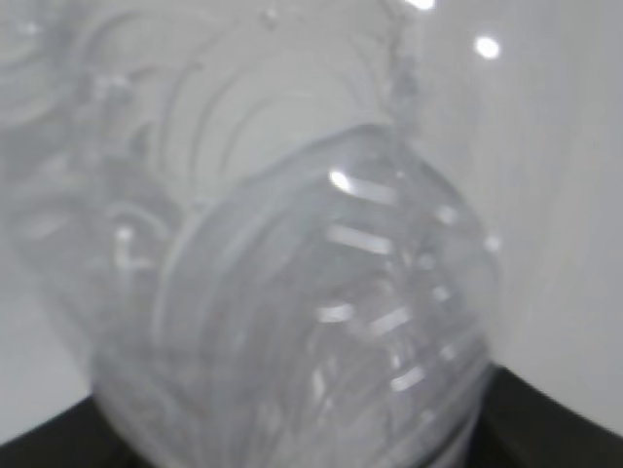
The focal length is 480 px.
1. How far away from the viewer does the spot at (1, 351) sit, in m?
About 0.26 m from the camera.
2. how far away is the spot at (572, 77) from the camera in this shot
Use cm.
Estimated at 33 cm.
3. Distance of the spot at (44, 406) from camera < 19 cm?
No
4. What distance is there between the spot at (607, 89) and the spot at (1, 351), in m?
I get 0.41 m.
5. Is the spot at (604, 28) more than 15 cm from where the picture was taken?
Yes
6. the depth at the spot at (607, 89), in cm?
Depth: 33 cm.
